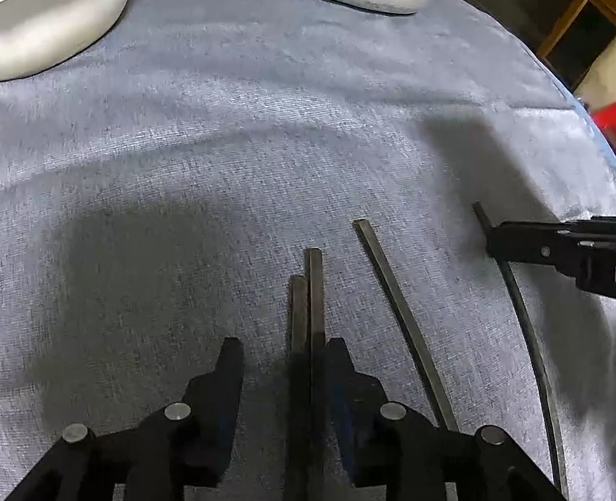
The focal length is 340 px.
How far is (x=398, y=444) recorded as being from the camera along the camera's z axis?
0.215 feet

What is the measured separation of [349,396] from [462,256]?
120 mm

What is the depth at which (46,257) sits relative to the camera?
0.397 feet

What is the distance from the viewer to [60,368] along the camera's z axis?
105 millimetres

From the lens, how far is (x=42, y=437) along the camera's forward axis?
0.091 meters

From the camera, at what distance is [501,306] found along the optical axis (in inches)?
6.51

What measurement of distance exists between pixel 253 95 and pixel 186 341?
141mm

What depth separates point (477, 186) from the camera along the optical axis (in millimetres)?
196

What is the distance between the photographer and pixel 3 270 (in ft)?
0.368

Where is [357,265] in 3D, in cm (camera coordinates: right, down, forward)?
(2.3, 0.7, 15.4)

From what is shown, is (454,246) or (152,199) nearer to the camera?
(152,199)

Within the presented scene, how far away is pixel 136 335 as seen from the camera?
0.120 m

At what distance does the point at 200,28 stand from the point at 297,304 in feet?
0.700

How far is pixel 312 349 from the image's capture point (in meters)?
0.132

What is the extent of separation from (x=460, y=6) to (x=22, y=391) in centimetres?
60.9

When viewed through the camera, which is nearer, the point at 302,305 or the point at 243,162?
the point at 302,305

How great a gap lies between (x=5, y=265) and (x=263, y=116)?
0.158m

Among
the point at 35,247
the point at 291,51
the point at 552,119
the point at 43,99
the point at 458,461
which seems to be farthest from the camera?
the point at 552,119

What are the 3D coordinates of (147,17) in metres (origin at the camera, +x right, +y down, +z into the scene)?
(-0.125, -0.191, 0.204)

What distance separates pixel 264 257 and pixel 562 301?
0.648ft

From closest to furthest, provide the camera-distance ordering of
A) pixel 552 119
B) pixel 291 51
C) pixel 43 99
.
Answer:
pixel 43 99 → pixel 291 51 → pixel 552 119

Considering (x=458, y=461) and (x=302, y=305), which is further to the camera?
(x=302, y=305)

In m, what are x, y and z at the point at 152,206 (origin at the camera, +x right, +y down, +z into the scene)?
(-0.071, -0.021, 0.143)
